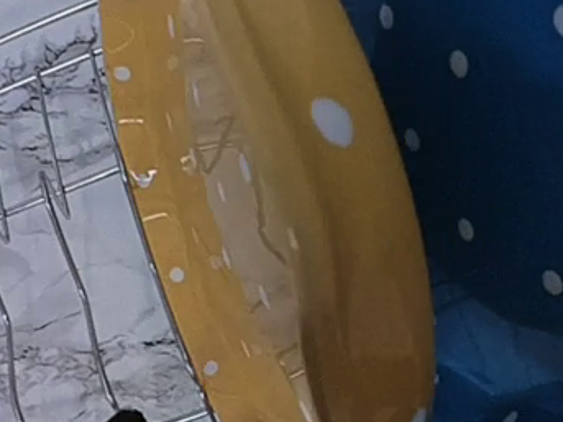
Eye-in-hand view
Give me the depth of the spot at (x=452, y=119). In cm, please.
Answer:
14.5
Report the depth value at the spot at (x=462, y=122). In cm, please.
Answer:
14.2
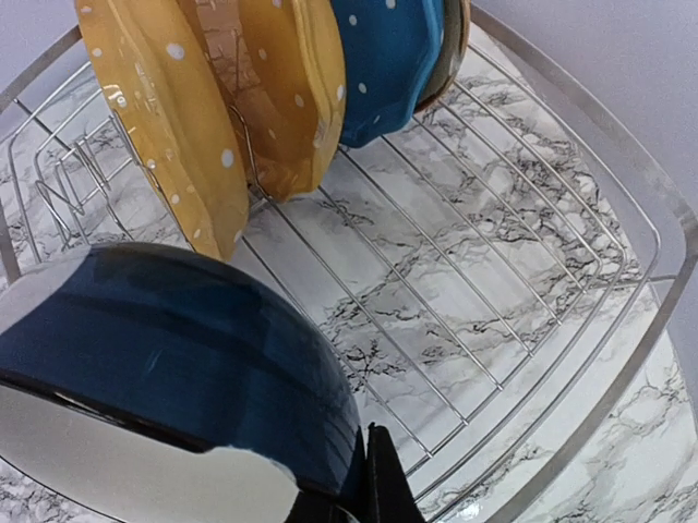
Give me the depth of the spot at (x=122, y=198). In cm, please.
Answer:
28.1
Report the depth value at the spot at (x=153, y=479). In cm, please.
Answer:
11.6
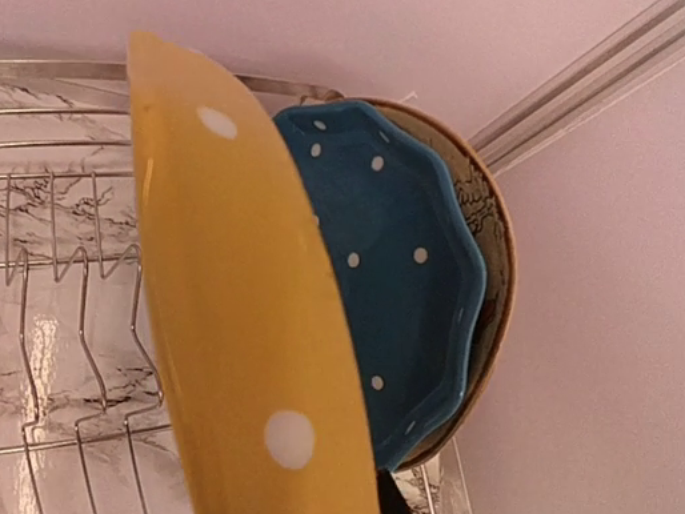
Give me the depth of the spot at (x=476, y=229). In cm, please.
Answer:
18.2
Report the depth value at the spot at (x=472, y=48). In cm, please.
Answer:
33.5
